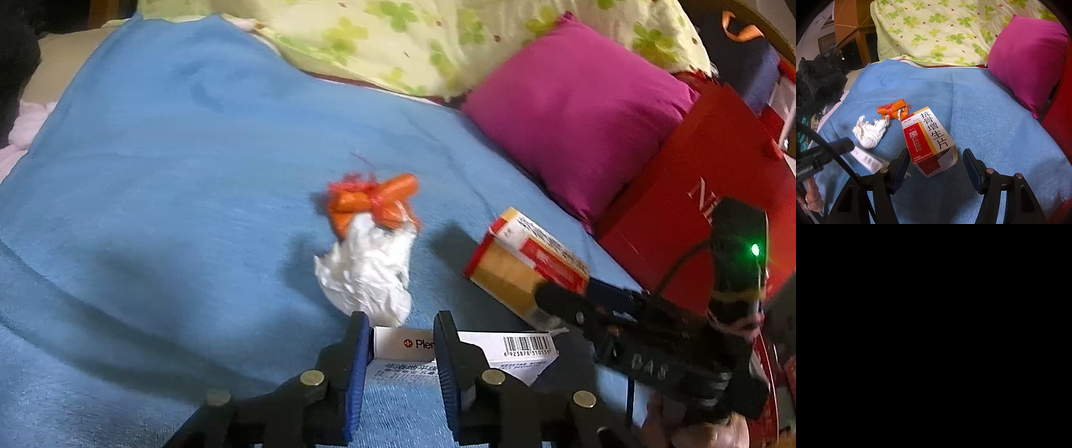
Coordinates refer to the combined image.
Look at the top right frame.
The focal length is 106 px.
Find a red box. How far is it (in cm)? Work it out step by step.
Location: (929, 141)
Edge pixels: (909, 152), (947, 132)
Size in pixels = √((947 − 909)² + (152 − 132)²) = 43 px
Actual size ≈ 4.5 cm
Distance = focal length × actual size / size in pixels = 106 × 4.5 / 43 = 11.1 cm
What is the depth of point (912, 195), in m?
0.110
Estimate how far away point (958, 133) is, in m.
0.171
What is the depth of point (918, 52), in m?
0.543
